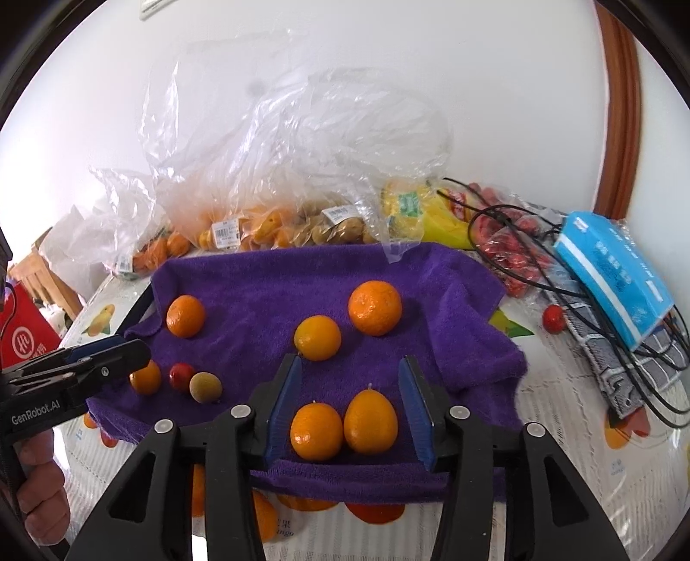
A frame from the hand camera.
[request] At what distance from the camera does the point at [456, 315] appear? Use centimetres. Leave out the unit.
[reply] 18.3
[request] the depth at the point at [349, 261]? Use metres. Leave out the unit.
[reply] 0.265
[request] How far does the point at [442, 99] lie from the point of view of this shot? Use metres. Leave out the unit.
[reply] 0.293
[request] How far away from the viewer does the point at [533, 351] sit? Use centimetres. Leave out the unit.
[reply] 18.3
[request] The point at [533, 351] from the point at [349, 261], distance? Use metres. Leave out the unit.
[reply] 0.193
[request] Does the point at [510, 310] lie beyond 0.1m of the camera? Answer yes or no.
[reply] Yes
